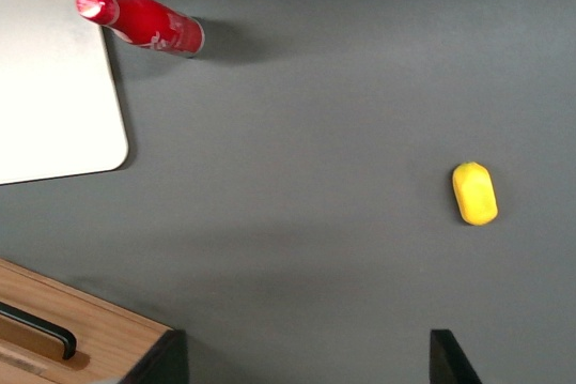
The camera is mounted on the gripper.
Width-wise, the lemon comes in at 1.9 inches.
In the depth comparison of the tray and the bottle, the closer one is the bottle.
Measured point to point, the bottle at (142, 22) and the lemon at (473, 192) are 16.3 inches apart.
The overall length of the lemon works out to 3.3 inches.
